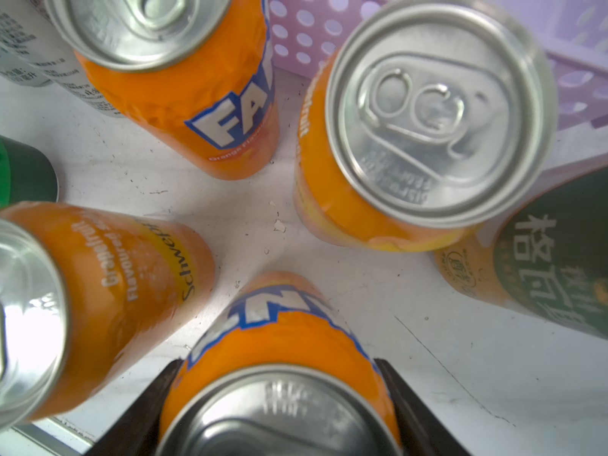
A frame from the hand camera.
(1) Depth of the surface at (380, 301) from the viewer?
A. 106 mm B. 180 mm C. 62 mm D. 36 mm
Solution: B.
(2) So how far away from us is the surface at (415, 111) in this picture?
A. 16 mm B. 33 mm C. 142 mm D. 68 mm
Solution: D.
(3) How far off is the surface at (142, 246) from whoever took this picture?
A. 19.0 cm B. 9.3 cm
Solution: B.
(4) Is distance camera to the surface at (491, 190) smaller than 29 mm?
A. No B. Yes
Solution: A.
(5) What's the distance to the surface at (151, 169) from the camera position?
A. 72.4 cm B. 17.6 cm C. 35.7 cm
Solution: B.
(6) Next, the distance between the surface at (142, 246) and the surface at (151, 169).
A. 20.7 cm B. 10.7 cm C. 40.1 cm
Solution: B.
